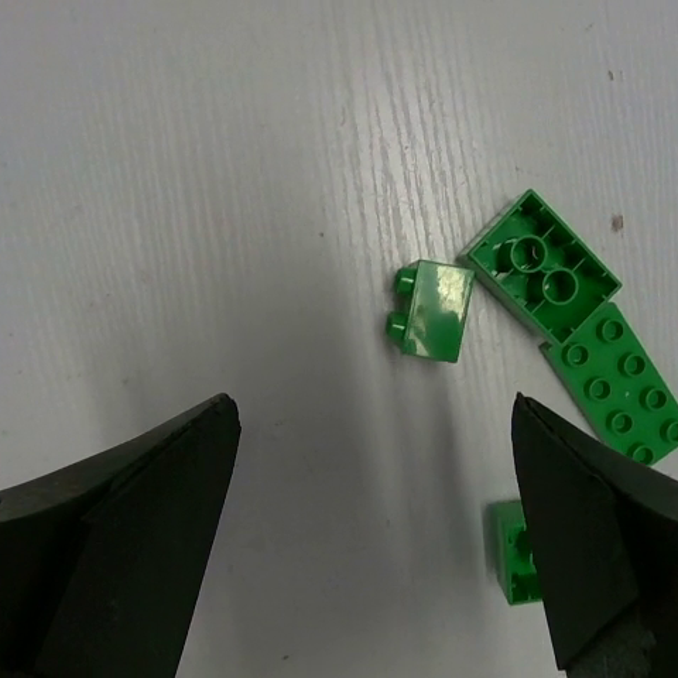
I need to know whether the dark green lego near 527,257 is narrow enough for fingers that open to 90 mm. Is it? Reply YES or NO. YES
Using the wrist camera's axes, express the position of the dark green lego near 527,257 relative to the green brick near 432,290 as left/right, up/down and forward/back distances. Right by 36 mm; up by 14 mm; forward by 19 mm
